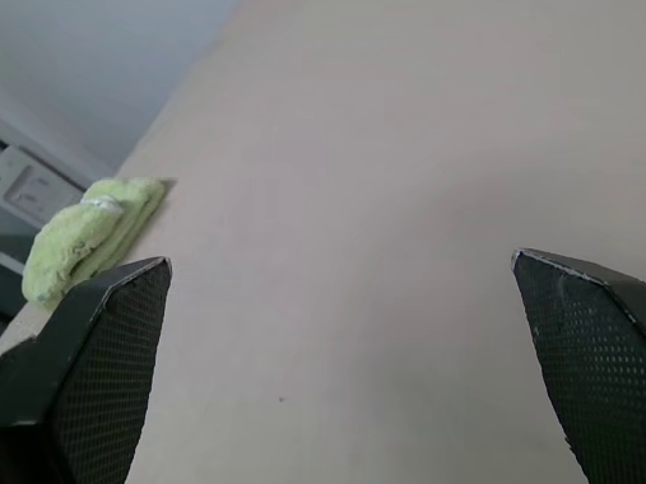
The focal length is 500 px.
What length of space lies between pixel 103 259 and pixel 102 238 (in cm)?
2.1

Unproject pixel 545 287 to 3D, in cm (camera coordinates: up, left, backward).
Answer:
(-0.8, -4.0, -9.3)

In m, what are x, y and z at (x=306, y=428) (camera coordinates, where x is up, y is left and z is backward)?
(-0.070, 0.006, -0.188)

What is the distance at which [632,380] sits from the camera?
0.228 ft

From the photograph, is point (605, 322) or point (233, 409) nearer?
point (605, 322)

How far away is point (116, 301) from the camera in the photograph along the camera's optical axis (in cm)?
7.3

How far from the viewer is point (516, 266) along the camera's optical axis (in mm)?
105

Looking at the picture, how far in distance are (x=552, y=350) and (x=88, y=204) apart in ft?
1.69

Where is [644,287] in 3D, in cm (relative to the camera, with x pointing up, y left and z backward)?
(-0.7, -4.8, -7.8)

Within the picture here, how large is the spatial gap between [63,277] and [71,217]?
0.08 m

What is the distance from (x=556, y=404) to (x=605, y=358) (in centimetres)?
1.9

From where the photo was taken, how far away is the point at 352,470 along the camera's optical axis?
158mm

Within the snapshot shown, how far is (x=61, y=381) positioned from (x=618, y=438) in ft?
0.24

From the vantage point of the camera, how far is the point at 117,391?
2.85 inches

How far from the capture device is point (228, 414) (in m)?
0.23

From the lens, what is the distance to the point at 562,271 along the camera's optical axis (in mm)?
87

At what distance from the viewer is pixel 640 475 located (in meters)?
0.07

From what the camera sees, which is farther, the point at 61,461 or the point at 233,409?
the point at 233,409

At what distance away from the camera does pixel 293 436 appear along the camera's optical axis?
19.1 cm

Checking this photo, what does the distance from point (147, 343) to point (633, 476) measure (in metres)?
0.08
